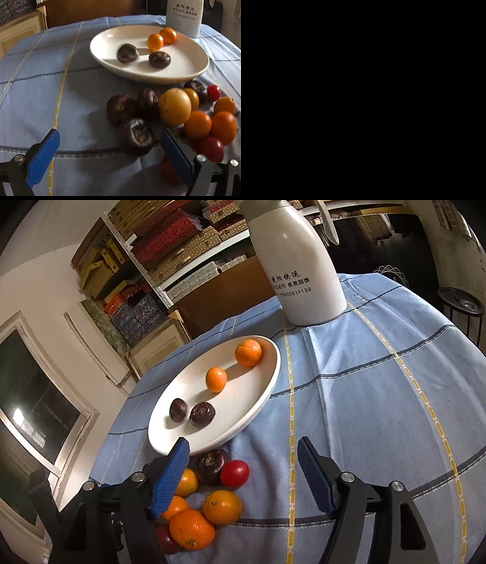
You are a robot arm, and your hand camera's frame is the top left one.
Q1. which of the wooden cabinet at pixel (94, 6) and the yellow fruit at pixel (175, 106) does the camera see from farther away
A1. The wooden cabinet

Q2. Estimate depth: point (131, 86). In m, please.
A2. 0.215 meters

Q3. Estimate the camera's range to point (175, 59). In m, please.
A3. 0.266 meters

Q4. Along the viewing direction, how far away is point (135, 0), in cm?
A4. 92.3 centimeters

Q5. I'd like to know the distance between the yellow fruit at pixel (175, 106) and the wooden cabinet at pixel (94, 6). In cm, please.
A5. 111.9 centimeters

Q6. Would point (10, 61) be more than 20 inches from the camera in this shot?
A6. No

